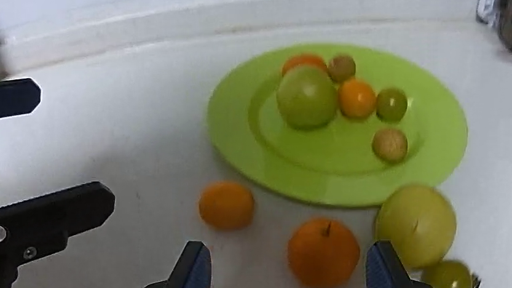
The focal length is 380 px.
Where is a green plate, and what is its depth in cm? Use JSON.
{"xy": [332, 166], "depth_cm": 28.0}
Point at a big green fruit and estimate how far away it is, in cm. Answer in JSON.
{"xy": [305, 94], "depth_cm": 28.9}
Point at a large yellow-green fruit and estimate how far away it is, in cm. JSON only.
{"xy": [413, 219], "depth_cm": 19.5}
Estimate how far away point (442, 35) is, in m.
0.479
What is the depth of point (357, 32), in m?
0.472
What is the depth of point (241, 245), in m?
0.234
